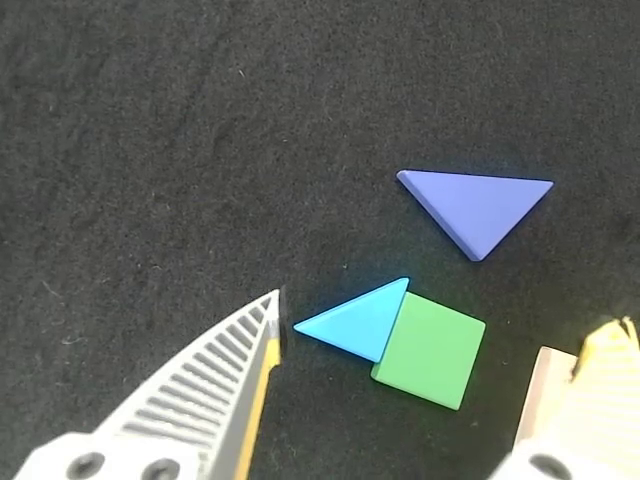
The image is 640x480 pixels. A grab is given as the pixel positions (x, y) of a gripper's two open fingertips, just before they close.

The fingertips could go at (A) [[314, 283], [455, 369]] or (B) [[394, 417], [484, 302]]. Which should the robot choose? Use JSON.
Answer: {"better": "B", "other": "finger_hits_object"}

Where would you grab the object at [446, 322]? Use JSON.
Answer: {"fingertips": [[354, 403], [426, 260]]}

